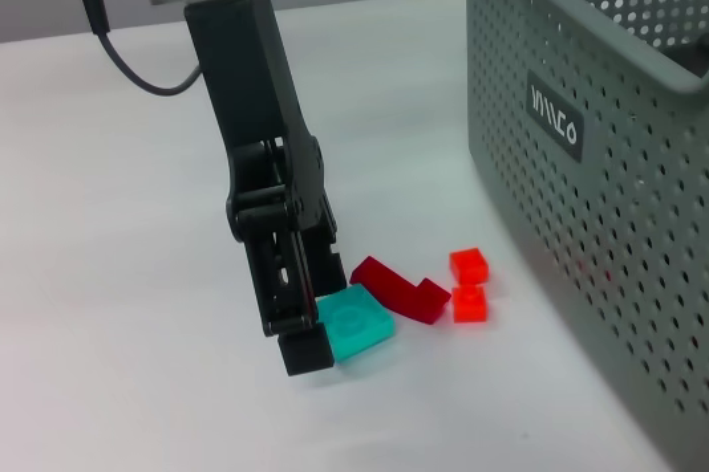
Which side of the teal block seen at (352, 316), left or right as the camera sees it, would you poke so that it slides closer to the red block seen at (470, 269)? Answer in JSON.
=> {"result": "left"}
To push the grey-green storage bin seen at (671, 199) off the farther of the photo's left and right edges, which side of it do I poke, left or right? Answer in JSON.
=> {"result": "right"}
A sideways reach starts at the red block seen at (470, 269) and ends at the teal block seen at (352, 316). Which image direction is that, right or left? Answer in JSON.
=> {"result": "left"}
